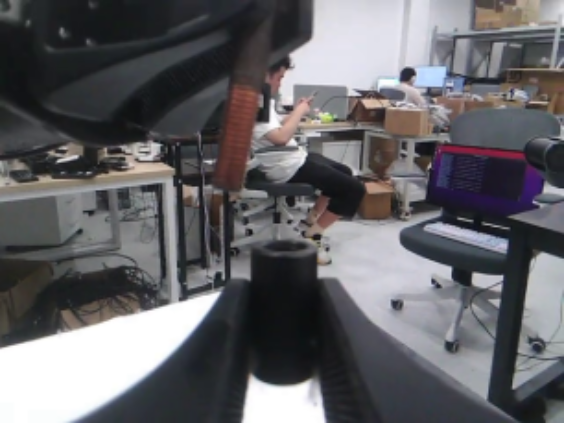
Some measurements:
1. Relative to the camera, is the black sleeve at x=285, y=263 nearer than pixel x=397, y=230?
Yes.
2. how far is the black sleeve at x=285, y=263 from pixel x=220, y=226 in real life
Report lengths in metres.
2.42 m.
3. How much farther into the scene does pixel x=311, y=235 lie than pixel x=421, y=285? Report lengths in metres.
0.38 m.
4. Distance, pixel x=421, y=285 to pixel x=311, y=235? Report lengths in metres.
0.72 m.
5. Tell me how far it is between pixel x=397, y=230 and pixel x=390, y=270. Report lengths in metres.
0.68 m.
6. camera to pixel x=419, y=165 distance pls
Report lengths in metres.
3.66 m.
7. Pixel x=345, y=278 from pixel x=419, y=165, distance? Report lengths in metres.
1.65 m.
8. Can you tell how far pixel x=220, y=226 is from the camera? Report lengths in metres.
2.49 m.
